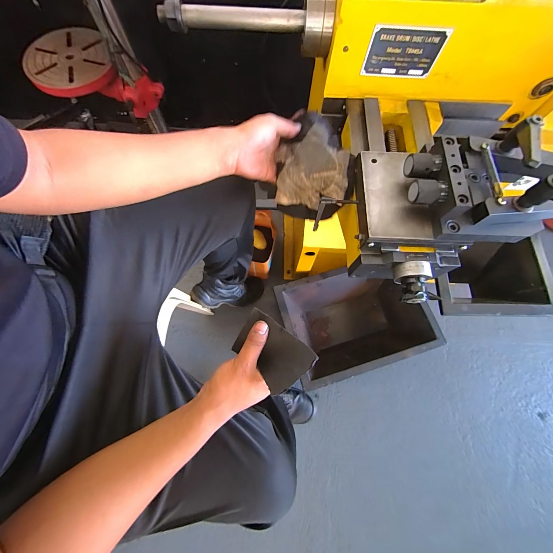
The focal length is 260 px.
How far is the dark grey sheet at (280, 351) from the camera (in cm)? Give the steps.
Edges: (240, 331), (301, 378)
Physical span: about 9.8 cm
Span in pixels = sqrt((301 - 240)^2 + (378 - 331)^2) = 77 px
Distance from the camera = focal length * physical span / span in pixels = 260 * 9.8 / 77 = 33.1 cm
